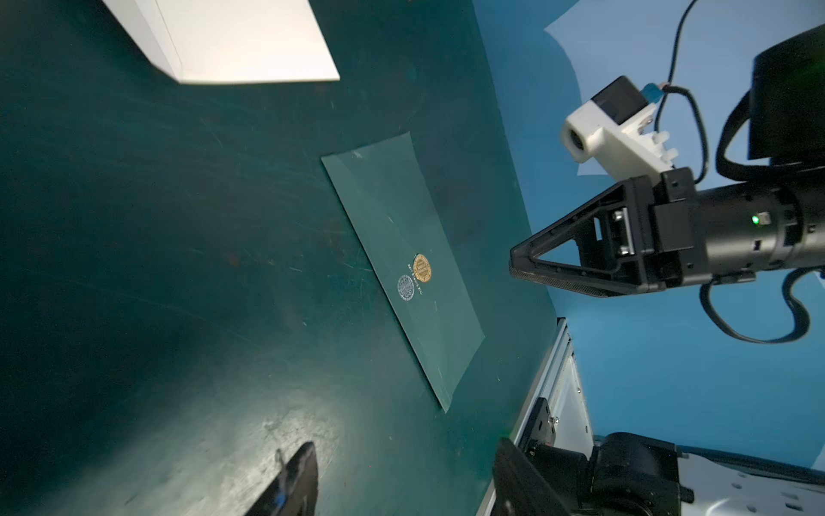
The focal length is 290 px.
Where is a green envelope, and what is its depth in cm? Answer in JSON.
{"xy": [376, 178], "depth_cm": 23.3}
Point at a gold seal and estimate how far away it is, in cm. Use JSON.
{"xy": [422, 271], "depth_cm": 26.2}
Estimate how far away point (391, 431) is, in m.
0.215
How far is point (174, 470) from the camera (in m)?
0.124
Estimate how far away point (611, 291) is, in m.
0.198
